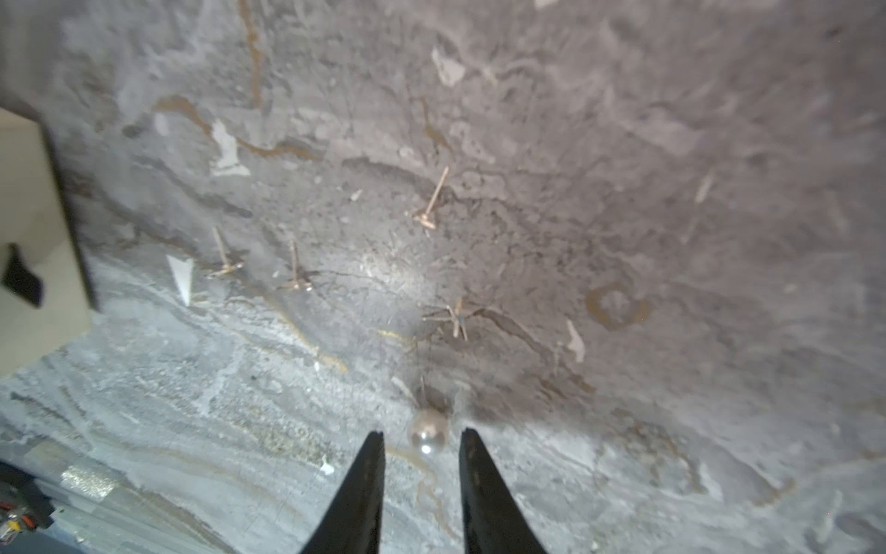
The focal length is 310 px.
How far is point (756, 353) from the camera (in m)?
0.074
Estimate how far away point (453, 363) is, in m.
0.096
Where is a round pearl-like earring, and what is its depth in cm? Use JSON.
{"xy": [429, 428], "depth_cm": 10.4}
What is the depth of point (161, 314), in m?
0.118
